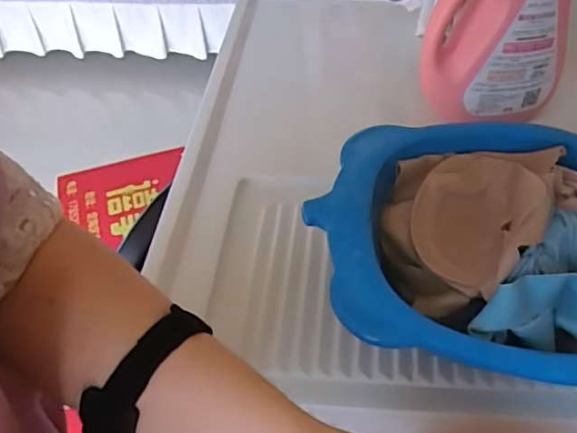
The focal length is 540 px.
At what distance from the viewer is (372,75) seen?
0.86 metres

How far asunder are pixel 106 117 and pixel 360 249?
2.10 meters

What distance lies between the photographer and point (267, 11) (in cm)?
88.5

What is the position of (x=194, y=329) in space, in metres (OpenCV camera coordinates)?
(-0.053, 0.065, 0.323)

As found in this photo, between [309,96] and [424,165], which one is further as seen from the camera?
[309,96]

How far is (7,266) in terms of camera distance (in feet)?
1.04

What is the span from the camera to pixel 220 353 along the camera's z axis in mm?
313

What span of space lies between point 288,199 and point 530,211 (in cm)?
26.9

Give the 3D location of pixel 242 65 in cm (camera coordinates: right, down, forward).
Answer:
(-7.8, -27.5, 98.1)

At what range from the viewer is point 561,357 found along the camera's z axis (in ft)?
1.17

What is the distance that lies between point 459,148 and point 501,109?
13.1cm

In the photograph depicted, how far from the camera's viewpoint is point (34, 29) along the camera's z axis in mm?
2092

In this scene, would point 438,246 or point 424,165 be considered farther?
point 424,165

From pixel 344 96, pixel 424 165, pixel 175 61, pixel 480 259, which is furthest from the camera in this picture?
pixel 175 61

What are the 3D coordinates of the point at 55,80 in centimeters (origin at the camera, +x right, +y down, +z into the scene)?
(-89.8, -54.0, 222.7)

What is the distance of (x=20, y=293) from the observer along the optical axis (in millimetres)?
316

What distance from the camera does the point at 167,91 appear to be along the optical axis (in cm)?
219.7

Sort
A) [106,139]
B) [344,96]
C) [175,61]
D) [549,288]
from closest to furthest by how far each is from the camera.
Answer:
[549,288]
[344,96]
[175,61]
[106,139]

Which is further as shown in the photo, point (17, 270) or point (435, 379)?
point (435, 379)

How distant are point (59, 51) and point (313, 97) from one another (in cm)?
155.8

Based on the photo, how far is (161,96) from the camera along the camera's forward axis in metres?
2.23

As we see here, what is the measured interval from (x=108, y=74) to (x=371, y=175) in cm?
194.6

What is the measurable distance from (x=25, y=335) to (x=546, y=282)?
351 mm
